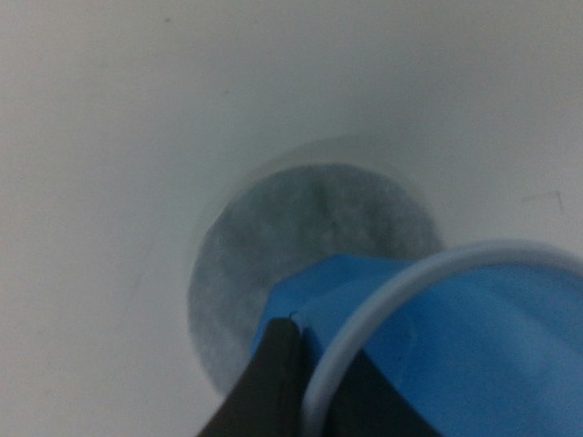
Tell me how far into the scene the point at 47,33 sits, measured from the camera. 0.197 m
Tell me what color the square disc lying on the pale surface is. The disc is round, not square; it's grey.
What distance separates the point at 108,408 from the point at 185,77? 0.111 m
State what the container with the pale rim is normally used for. Holding drinks
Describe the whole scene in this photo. A blue cup-like container with a pale rim is seen up close at the lower right, with a dark, blurry shape in front of it at the bottom edge. Behind it, a round grey disc lies on a plain, pale surface with a few faint marks. The lighting is dim and the picture is slightly blurred.
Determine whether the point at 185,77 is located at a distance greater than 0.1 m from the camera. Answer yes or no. Yes
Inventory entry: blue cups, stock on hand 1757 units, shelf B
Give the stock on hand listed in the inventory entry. 1757 units
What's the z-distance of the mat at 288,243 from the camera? 0.203 m
